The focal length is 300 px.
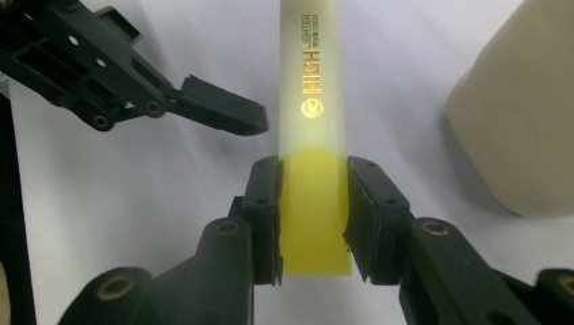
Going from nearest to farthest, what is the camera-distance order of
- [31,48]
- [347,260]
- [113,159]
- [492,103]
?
[347,260], [31,48], [492,103], [113,159]

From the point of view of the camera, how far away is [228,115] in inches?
4.94

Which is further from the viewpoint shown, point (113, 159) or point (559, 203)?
point (113, 159)

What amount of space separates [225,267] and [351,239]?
0.130 feet

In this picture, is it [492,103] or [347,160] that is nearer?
[347,160]

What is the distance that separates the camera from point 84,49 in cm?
10.2

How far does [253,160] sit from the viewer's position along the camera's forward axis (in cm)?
17.6

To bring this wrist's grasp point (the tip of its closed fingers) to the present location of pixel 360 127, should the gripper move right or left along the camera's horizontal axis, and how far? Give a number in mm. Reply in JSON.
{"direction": "right", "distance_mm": 36}

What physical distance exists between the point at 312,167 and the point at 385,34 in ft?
0.508

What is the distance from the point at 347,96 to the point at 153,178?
0.423ft

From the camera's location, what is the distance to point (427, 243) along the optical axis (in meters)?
0.061

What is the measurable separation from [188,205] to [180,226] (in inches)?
0.51

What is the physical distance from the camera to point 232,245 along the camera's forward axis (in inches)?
2.41

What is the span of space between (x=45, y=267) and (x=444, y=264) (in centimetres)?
20.6

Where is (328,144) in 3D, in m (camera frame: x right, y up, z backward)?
(0.012, 0.005, -0.085)

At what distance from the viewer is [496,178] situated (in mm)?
144

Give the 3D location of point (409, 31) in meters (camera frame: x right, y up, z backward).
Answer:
(0.082, 0.087, -0.196)

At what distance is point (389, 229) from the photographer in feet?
0.225

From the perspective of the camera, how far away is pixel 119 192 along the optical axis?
17.7 centimetres

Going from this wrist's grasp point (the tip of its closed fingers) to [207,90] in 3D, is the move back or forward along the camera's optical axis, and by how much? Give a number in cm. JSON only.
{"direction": "forward", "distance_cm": 2.0}

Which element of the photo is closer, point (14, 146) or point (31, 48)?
point (31, 48)

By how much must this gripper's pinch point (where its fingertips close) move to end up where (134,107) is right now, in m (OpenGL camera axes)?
(-0.071, 0.029, -0.008)

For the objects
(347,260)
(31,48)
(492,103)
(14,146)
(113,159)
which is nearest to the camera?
(347,260)

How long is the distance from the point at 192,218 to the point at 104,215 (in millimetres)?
54

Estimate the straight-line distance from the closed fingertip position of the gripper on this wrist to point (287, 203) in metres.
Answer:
0.032

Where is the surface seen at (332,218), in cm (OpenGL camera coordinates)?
(1.3, -1.6, -8.1)

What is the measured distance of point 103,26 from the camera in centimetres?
10.8
